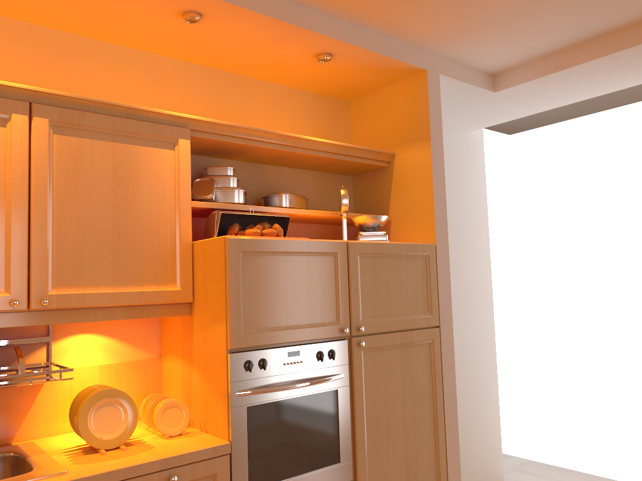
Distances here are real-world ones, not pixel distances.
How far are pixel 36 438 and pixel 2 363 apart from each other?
1.04 feet

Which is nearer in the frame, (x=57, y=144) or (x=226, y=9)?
(x=57, y=144)

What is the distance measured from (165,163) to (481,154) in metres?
2.70

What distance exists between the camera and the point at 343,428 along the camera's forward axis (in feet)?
7.63

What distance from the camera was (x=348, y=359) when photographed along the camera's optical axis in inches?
94.3

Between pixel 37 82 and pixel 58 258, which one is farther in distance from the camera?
pixel 37 82

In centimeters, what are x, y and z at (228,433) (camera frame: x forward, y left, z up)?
(200, 33, -69)

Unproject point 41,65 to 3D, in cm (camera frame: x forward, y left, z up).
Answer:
(225, 113, 71)

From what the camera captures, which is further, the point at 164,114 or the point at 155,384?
the point at 155,384

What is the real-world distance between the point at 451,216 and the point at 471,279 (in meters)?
0.48

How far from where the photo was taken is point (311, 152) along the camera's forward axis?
2728mm

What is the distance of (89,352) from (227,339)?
66 centimetres

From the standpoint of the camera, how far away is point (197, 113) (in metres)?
2.69

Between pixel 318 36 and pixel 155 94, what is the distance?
794mm

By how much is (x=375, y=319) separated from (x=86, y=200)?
4.26 feet

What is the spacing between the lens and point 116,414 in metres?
1.99

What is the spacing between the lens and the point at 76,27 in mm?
2287

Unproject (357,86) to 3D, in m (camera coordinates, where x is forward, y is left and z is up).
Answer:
(3.09, -0.20, 0.86)

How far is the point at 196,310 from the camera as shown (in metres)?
2.21

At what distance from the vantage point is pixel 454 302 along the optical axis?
3.82 m

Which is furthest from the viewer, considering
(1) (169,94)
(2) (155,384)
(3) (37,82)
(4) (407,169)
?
(4) (407,169)

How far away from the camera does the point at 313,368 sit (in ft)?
7.39

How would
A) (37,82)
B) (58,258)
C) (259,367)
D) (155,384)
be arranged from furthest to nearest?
(155,384)
(37,82)
(259,367)
(58,258)
